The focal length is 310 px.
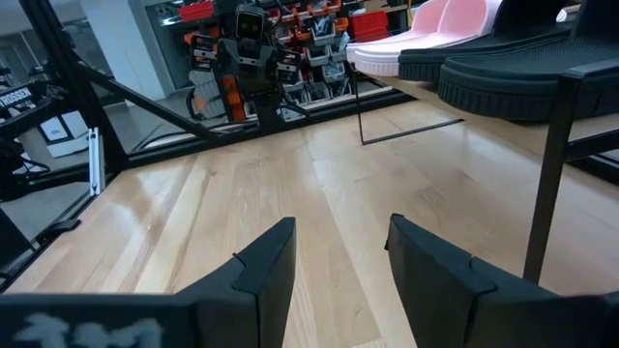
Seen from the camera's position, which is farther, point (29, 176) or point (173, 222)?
point (29, 176)

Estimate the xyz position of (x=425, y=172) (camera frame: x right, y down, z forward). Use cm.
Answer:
(16.3, -0.5, 44.4)

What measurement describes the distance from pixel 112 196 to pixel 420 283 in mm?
662

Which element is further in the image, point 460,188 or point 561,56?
point 460,188

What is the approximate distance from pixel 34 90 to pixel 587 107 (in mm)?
834

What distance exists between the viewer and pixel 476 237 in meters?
0.32

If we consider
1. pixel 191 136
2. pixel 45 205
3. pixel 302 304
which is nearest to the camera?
pixel 302 304

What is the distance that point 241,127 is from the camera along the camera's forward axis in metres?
0.77

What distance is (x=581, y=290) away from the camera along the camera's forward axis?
9.46 inches

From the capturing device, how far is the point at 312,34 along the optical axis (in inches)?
84.49

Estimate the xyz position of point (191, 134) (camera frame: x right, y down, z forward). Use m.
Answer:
(-0.297, -0.102, 0.776)

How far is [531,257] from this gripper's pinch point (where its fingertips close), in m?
0.15

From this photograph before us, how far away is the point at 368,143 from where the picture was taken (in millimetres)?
578

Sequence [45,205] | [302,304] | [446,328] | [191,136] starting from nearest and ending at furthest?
[446,328] < [302,304] < [45,205] < [191,136]

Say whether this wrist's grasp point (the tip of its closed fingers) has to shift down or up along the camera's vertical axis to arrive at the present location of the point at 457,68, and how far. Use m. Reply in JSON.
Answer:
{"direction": "up", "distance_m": 0.083}

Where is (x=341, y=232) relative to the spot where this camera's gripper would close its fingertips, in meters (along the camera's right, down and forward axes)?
(0.026, 0.048, 0.257)

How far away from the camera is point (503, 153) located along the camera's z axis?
450mm

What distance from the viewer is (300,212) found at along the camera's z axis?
41.9 centimetres

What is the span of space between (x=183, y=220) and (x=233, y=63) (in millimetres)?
265

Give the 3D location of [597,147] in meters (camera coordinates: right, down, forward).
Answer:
(0.149, -0.015, 0.160)

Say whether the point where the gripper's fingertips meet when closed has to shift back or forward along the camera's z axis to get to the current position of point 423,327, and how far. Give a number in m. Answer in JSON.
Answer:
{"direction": "back", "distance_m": 0.030}

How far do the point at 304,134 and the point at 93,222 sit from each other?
0.42 meters

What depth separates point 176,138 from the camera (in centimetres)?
79.0

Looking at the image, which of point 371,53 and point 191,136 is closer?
point 371,53

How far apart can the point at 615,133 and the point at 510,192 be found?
0.756 feet

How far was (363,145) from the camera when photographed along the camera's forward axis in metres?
0.58

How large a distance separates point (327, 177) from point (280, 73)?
219 mm
